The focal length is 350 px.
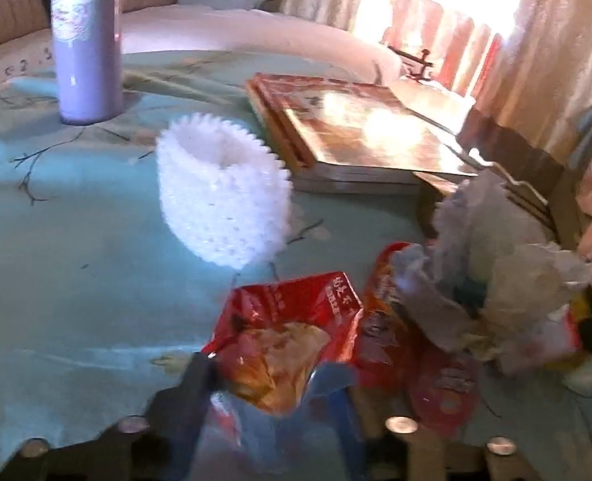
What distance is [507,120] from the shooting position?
1.54m

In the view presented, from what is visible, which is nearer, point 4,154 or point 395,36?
point 4,154

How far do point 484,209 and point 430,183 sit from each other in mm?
108

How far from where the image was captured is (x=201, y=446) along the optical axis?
11.1cm

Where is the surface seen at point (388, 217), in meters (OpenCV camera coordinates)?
(0.064, -0.016, 0.236)

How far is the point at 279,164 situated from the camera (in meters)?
0.16

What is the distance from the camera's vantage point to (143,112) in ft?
0.90

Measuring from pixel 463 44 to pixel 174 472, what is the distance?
3439 millimetres

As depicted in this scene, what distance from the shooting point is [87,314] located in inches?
5.42

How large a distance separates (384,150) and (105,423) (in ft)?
0.80

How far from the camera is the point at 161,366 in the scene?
13.1 cm

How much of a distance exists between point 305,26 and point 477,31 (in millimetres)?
2112

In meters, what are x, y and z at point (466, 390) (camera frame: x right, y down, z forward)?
(0.083, 0.068, 0.140)

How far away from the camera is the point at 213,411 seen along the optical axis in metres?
0.11

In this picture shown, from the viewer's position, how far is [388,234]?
0.738ft

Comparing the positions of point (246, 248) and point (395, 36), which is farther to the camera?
point (395, 36)

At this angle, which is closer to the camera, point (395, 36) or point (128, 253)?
point (128, 253)
